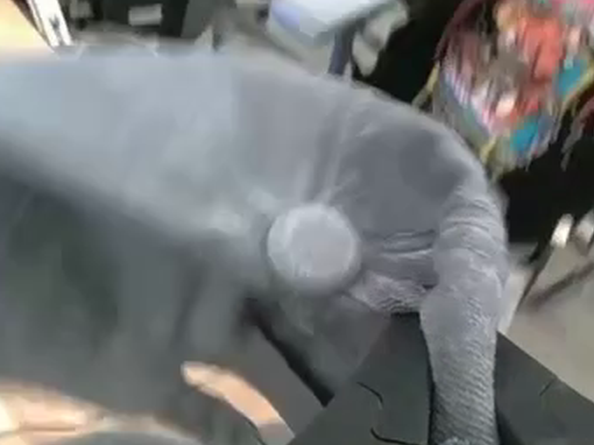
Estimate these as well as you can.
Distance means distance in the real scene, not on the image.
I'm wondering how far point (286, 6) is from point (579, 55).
40.1 cm
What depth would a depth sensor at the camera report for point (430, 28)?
The depth is 76.7 cm.
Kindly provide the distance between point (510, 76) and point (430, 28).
It comes to 14.0 cm.
